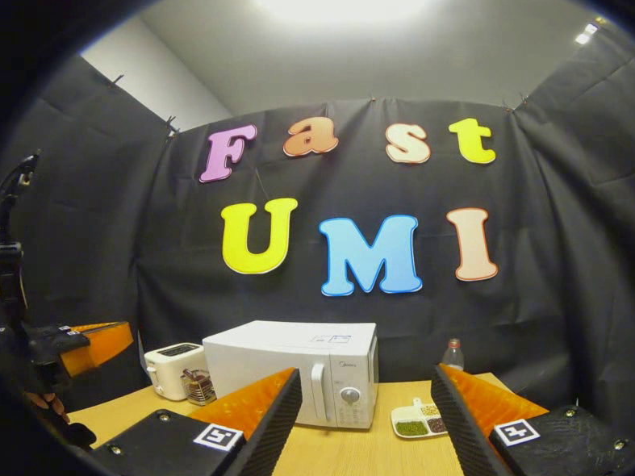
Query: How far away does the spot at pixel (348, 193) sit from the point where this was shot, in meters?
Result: Somewhere near 0.934 m.
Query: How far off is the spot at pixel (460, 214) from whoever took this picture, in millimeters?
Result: Depth: 824 mm.
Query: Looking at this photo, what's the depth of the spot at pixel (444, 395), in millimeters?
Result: Approximately 99 mm.
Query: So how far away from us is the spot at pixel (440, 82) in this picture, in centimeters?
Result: 169.8 cm, roughly.
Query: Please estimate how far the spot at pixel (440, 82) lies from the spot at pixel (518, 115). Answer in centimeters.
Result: 126.1 cm
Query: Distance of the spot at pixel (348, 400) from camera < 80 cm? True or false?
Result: true
